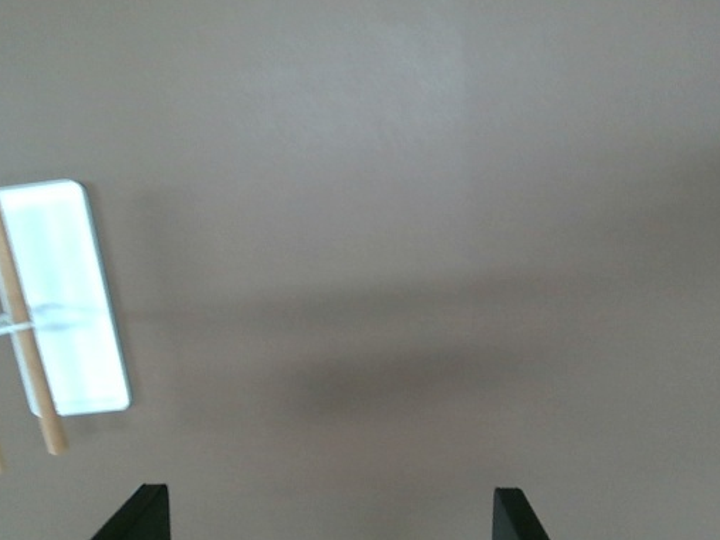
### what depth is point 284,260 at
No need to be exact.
55 cm or so.

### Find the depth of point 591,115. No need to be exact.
I'd say 52 cm.

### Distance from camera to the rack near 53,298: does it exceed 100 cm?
no

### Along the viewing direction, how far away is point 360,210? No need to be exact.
It's roughly 54 cm from the lens.

